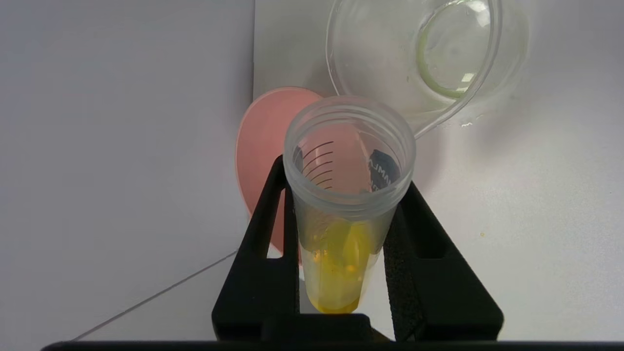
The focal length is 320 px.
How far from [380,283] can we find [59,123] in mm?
318

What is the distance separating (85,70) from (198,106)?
101 mm

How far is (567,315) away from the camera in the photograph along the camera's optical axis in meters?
0.222

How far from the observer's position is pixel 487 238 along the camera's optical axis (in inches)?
9.64

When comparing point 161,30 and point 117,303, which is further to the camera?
point 117,303

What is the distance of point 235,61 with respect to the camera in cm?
33.4

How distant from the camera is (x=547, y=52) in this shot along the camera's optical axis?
19.3 centimetres

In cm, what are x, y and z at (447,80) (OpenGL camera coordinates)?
(10.1, 6.7, -22.7)

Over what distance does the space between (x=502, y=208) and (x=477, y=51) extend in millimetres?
115

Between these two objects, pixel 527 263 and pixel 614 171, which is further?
pixel 527 263

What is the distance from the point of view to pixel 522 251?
0.756 feet

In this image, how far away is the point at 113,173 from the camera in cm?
27.1

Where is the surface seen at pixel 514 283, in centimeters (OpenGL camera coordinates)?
(15.8, -8.5, -24.0)

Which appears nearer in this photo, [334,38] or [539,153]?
[539,153]

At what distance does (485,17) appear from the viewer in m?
0.205

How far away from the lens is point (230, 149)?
36.6 centimetres

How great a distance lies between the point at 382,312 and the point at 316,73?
0.260 meters

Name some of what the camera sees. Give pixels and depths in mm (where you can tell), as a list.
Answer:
- beaker [419,58]
- pink bowl [261,146]: 299 mm
